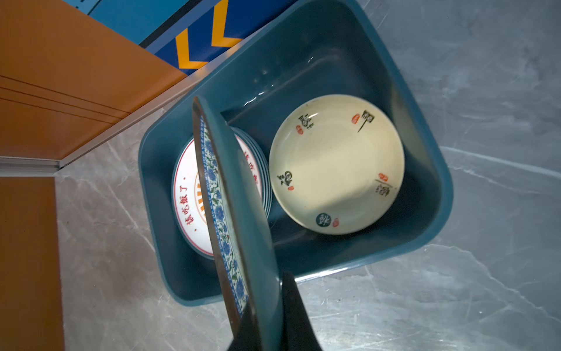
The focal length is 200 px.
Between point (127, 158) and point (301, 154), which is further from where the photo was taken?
point (127, 158)

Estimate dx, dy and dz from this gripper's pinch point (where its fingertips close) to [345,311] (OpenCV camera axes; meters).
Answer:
(0.090, 0.113, 0.149)

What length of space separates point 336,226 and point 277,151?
0.369 feet

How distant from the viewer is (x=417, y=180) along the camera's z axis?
19.1cm

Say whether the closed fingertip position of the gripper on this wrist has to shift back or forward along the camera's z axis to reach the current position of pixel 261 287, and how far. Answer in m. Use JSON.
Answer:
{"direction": "back", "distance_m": 0.026}

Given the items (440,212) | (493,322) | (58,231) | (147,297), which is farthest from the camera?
(58,231)

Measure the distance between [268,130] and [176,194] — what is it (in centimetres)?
18.4

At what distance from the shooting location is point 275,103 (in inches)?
11.24

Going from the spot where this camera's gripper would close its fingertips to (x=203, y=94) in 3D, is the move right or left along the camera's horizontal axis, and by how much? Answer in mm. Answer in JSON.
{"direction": "left", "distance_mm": 96}

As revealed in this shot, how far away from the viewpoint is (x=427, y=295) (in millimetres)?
210

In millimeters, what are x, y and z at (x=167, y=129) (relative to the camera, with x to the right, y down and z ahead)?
(-166, -59, 307)

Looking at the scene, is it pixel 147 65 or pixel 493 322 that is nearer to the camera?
pixel 493 322

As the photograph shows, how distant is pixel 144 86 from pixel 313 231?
430mm

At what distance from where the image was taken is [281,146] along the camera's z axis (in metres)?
0.258

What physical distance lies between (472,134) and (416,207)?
0.097m

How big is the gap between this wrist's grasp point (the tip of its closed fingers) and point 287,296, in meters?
0.020

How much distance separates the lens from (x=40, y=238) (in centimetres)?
56.9

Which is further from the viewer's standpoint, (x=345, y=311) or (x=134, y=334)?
(x=134, y=334)

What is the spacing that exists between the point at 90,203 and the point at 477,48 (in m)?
0.778

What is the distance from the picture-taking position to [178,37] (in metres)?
0.319

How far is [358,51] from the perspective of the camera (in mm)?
216

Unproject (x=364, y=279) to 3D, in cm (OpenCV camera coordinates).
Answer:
(10.8, 12.3, 23.6)

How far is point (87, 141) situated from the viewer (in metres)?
0.574

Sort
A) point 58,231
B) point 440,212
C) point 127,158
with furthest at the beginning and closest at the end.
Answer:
point 58,231
point 127,158
point 440,212

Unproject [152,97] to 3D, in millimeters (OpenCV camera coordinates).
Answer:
(-277, -155, 452)

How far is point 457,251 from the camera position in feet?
0.659

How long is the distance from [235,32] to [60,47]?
263 mm
